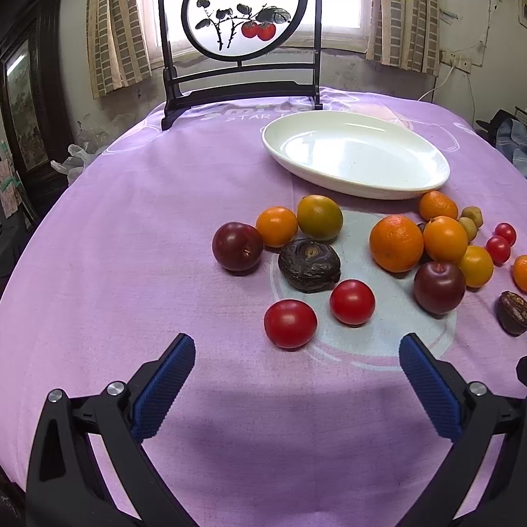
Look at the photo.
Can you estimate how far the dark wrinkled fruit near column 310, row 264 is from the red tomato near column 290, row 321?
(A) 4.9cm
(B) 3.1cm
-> (A)
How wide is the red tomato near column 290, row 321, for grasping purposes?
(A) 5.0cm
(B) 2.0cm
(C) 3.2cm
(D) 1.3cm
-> (C)
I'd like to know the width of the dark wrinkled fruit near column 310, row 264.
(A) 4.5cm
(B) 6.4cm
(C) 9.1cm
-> (A)
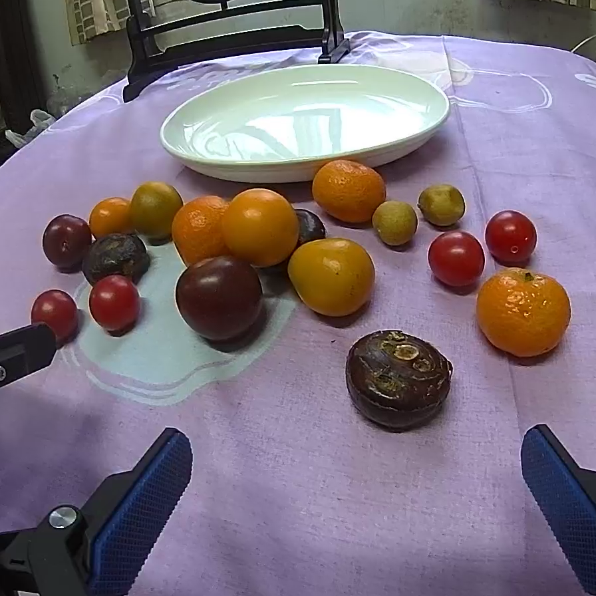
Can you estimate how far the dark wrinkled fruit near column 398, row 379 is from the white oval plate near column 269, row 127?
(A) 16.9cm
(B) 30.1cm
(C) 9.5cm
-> (B)
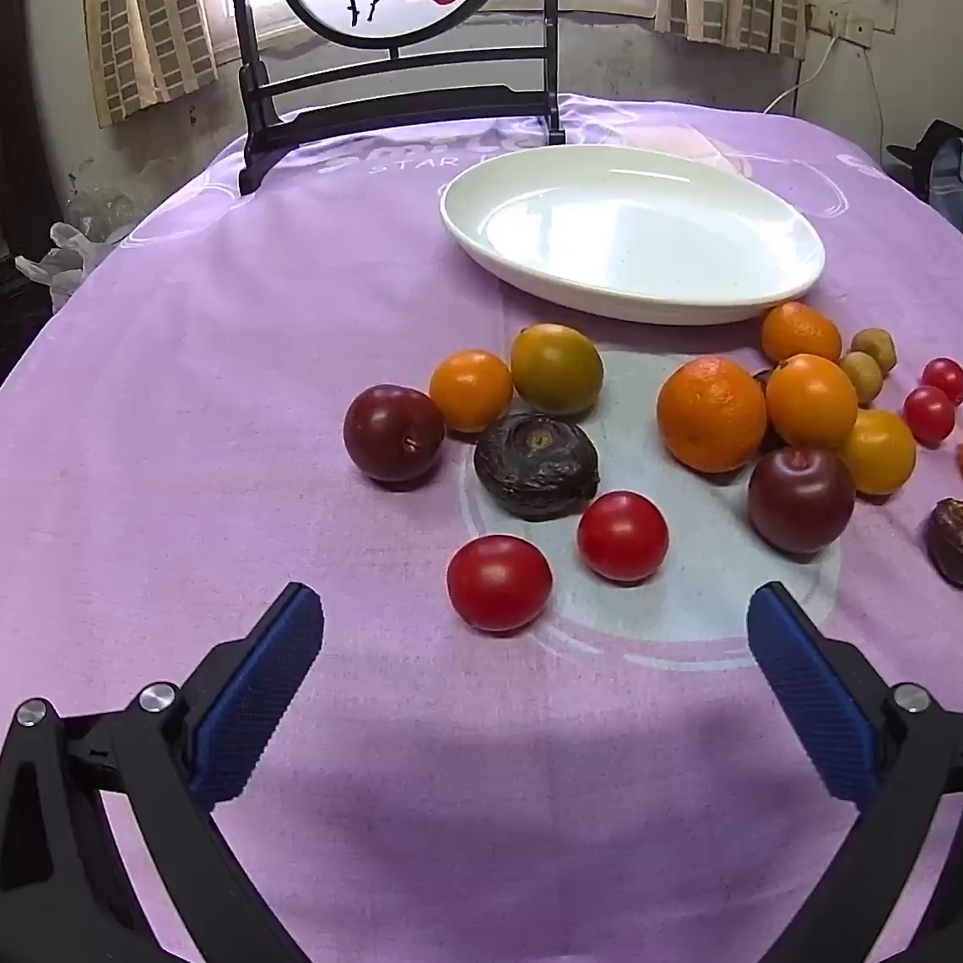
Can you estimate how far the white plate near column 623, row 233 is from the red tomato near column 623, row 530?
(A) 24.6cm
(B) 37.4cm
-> (A)
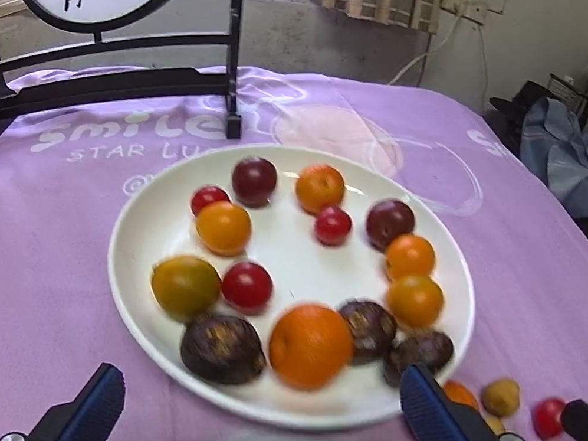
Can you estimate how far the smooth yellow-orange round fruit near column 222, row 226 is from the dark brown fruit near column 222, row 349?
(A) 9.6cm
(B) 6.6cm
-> (A)
